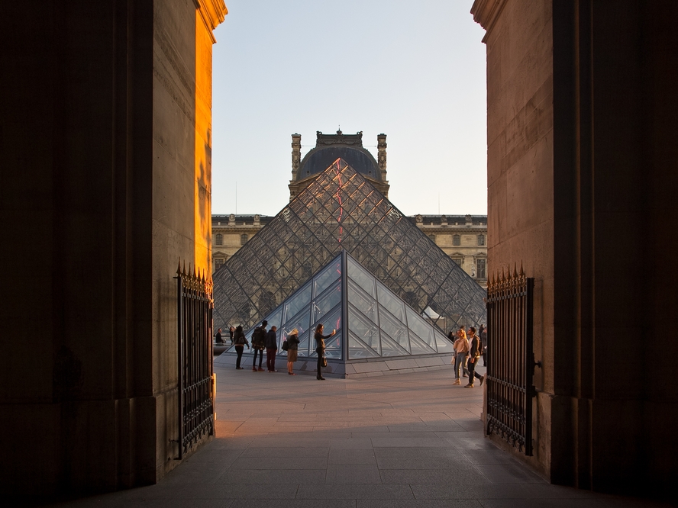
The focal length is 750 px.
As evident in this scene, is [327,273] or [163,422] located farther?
[327,273]

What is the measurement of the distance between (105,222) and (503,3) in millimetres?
4639

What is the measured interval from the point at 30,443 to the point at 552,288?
4.14 meters

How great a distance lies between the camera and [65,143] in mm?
5811

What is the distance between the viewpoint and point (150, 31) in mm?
6046

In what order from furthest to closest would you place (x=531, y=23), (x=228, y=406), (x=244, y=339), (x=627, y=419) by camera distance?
(x=244, y=339) → (x=228, y=406) → (x=531, y=23) → (x=627, y=419)

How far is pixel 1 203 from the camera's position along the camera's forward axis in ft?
18.6

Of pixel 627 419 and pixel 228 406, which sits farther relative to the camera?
pixel 228 406

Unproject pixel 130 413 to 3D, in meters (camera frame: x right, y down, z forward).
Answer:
(-1.60, 1.23, 5.79)

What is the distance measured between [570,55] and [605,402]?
8.95 ft

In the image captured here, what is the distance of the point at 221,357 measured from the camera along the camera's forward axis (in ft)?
73.8

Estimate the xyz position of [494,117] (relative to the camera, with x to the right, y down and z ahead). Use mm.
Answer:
(1717, -1514, 8292)

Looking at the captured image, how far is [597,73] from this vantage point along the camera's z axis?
19.1 feet

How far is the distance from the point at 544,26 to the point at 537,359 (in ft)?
9.24

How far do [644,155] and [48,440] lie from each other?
16.3 feet

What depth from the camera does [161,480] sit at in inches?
238

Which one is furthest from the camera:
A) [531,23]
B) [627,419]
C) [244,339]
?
[244,339]

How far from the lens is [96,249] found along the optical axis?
5769 mm

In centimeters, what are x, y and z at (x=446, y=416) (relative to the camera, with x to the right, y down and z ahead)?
(142, 216, 996)

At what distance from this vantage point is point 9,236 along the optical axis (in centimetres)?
567

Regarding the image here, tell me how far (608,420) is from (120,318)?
12.5ft

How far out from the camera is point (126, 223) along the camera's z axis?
230 inches
